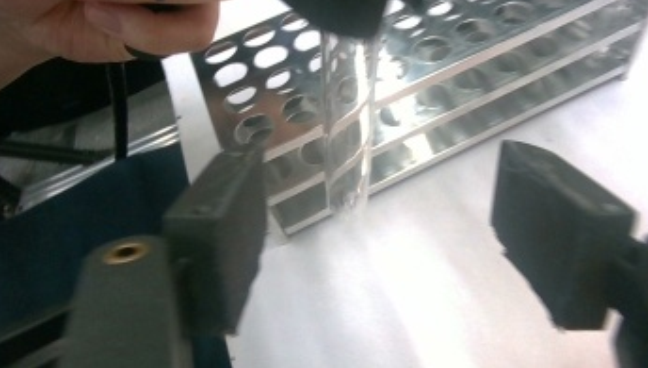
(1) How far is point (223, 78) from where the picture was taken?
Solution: Approximately 21.8 cm.
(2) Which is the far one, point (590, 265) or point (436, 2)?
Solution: Point (436, 2).
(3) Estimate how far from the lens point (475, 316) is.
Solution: Approximately 18.8 cm.
